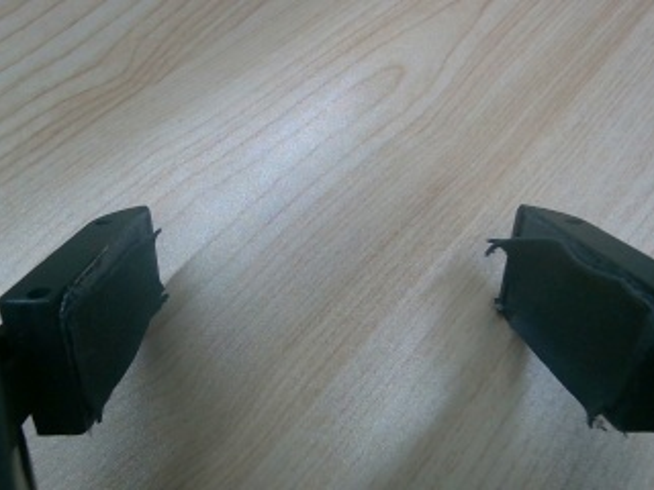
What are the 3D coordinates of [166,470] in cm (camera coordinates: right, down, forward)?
(-3.3, 4.7, 8.9)

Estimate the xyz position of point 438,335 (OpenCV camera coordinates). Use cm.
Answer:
(2.5, 2.1, 10.3)

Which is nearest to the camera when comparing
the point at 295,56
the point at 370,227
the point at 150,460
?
the point at 150,460

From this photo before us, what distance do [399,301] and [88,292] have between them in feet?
0.221

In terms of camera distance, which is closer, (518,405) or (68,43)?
(518,405)

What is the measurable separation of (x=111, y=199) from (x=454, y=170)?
9.1 centimetres

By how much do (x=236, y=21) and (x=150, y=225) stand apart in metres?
0.084

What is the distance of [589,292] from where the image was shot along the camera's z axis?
0.234ft

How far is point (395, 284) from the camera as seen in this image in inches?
4.22

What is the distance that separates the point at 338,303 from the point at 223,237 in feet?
0.107

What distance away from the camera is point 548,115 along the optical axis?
130mm

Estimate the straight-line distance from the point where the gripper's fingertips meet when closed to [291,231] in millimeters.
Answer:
8

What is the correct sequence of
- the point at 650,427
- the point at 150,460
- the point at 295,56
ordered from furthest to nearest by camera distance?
the point at 295,56 > the point at 150,460 > the point at 650,427

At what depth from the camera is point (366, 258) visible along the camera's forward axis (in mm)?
109

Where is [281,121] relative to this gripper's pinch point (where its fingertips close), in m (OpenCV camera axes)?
(-0.011, -0.030, 0.016)

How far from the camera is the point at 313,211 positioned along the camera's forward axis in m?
0.113

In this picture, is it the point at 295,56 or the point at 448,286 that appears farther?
the point at 295,56

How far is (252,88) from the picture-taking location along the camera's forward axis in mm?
127

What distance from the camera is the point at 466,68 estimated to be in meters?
0.135

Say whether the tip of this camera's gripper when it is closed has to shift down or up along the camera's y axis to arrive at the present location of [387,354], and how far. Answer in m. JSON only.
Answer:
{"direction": "down", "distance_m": 0.029}

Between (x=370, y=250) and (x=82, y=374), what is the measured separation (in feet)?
0.226

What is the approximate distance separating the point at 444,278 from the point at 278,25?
0.093m

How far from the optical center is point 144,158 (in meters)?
0.117

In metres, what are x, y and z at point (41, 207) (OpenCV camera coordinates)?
(-0.073, -0.010, 0.109)

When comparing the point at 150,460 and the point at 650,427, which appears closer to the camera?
the point at 650,427

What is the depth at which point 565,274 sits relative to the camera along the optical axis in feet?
0.249

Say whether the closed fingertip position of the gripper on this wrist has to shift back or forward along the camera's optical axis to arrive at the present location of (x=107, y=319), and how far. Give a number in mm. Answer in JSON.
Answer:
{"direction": "back", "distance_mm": 39}
